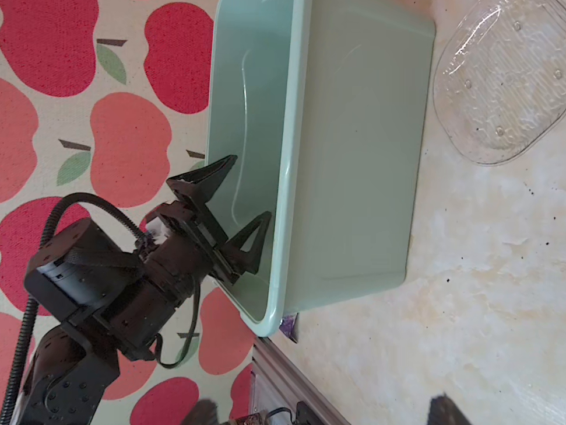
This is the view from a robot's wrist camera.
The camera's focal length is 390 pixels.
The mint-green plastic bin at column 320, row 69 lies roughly 30.5 centimeters from the fingertips.
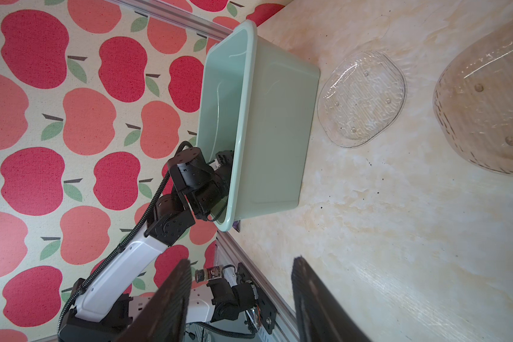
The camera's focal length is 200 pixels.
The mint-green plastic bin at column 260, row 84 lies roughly 30.3 centimeters from the fingertips.
